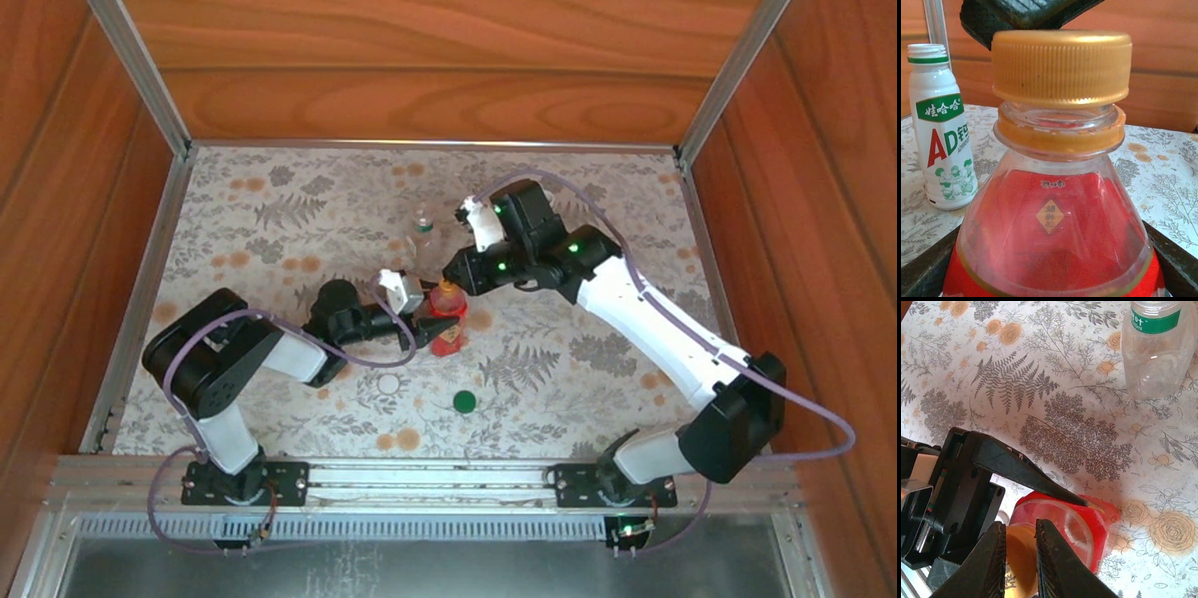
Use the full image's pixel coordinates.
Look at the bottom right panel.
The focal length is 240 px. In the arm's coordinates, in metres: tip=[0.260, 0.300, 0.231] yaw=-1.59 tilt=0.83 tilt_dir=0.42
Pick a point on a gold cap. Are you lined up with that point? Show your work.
Gold cap: pixel (1021, 551)
Going straight down, the gripper lands at: (1023, 531)
Error right in the image ≈ -0.001 m
Error up in the image ≈ -0.007 m
Image right, in the arm's axes = (cos(yaw), sin(yaw)) = (cos(-1.59), sin(-1.59)) = (-0.019, -1.000)
Image up, in the arm's axes = (-sin(yaw), cos(yaw)) = (1.000, -0.019)
Move = error right · image right + error up · image up = -0.001 · (-0.019, -1.000) + (-0.007) · (1.000, -0.019) = (-0.007, 0.001) m
Target = tip + move = (0.260, 0.300) + (-0.007, 0.001) = (0.253, 0.301) m
Distance to move = √((-0.007)² + 0.001²) = 0.007 m
Lined up (within 0.02 m)? 0.007 < 0.02, so yes
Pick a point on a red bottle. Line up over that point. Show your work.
Red bottle: pixel (1094, 526)
Going straight down, the gripper lands at: (1023, 531)
Error right in the image ≈ 0.020 m
Error up in the image ≈ 0.000 m
Image right, in the arm's axes = (cos(yaw), sin(yaw)) = (cos(-1.59), sin(-1.59)) = (-0.019, -1.000)
Image up, in the arm's axes = (-sin(yaw), cos(yaw)) = (1.000, -0.019)
Move = error right · image right + error up · image up = 0.020 · (-0.019, -1.000) + 0.000 · (1.000, -0.019) = (0.000, -0.020) m
Target = tip + move = (0.260, 0.300) + (0.000, -0.020) = (0.260, 0.280) m
Distance to move = √(0.000² + (-0.020)²) = 0.02000 m
Lined up already (within 0.02 m)? 0.02000 ≥ 0.02, so no
